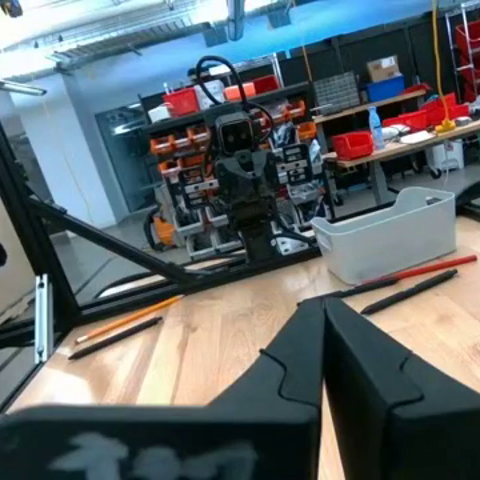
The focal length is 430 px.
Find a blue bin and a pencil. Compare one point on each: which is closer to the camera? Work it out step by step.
Blue bin: pixel (387, 88), depth ≈ 414.6 cm
Pencil: pixel (156, 307), depth ≈ 73.3 cm
Comparison: 73.3 < 414.6
Closer: pencil
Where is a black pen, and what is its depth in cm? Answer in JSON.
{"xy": [443, 278], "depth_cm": 54.9}
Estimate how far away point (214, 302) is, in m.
0.701
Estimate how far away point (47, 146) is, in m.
4.962
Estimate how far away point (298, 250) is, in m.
0.782
